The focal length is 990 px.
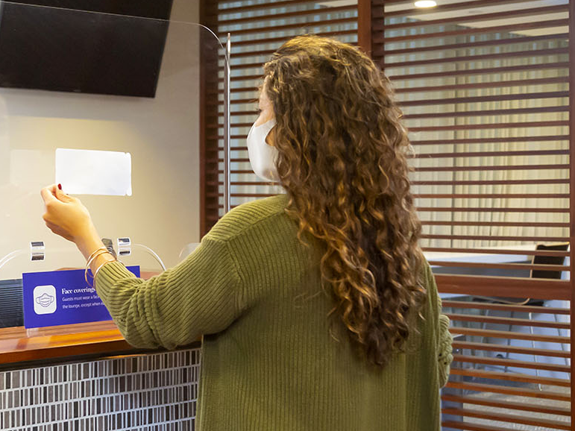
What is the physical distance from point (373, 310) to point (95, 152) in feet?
2.63

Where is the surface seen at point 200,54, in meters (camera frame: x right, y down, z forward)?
(-0.20, -0.37, 2.28)

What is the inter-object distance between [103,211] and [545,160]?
678 centimetres

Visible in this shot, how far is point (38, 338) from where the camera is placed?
1.80 m

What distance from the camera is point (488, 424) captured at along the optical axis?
5.51m

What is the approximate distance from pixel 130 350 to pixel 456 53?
6075 mm

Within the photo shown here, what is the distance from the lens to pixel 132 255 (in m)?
2.04

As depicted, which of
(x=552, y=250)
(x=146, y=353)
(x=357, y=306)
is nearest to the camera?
(x=357, y=306)

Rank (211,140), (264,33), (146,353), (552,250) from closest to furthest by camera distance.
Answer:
(146,353) < (211,140) < (552,250) < (264,33)

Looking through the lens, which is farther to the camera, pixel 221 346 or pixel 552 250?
pixel 552 250

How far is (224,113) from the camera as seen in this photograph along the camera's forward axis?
233 cm

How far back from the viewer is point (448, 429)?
4423 mm

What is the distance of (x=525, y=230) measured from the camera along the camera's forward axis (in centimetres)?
704

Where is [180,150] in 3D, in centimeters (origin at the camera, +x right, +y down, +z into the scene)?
(-25, -15, 234)

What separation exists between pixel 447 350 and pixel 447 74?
280cm

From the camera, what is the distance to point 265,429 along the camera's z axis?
1494 mm

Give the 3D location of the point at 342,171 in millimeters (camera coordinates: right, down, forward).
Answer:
(79, -64, 1464)

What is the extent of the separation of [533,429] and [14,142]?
3.88 metres

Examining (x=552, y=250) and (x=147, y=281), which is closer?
(x=147, y=281)

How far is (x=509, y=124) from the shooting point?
408 centimetres

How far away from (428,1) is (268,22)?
1089 mm

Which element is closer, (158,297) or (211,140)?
(158,297)

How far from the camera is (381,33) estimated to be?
450 centimetres
